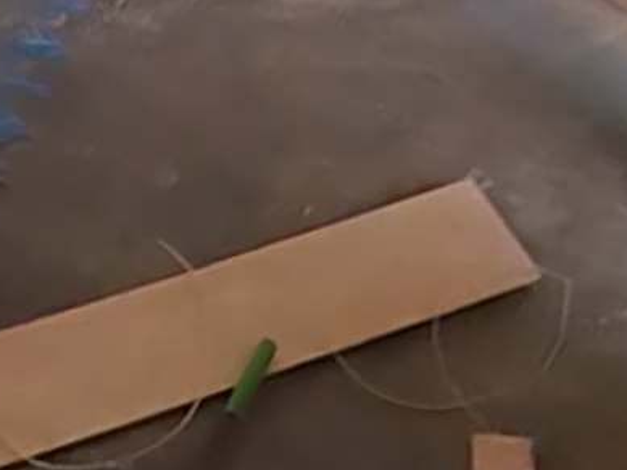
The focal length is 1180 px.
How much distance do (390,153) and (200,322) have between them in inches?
17.11

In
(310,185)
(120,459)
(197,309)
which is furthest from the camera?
(310,185)

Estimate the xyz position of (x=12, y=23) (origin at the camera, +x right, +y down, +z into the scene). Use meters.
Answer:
(-0.483, -0.341, 1.860)

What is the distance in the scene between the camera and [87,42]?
1.80 meters

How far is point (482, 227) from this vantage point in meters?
1.65

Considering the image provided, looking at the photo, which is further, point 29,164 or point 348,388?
point 29,164

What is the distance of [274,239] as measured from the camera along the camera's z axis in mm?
1608

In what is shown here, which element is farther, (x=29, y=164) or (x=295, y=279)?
(x=29, y=164)

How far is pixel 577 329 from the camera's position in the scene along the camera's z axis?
5.254 feet

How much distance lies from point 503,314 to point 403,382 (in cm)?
18.4

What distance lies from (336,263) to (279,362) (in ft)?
0.63

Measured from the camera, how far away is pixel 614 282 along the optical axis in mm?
1641

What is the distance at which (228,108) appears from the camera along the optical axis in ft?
5.93

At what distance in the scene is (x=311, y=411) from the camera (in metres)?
1.40

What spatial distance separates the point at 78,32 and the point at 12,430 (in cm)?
71.6

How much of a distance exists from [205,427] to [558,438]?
430 millimetres

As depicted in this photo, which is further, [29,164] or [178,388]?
[29,164]

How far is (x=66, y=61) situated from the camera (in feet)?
5.87

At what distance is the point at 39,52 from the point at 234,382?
0.69 m

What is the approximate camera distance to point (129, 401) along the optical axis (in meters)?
1.41

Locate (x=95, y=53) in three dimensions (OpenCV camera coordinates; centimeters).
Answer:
(-33.3, -27.9, 178.8)

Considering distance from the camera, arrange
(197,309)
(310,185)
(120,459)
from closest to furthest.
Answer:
(120,459) < (197,309) < (310,185)

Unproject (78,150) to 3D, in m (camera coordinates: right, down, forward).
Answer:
(-0.355, -0.129, 1.759)
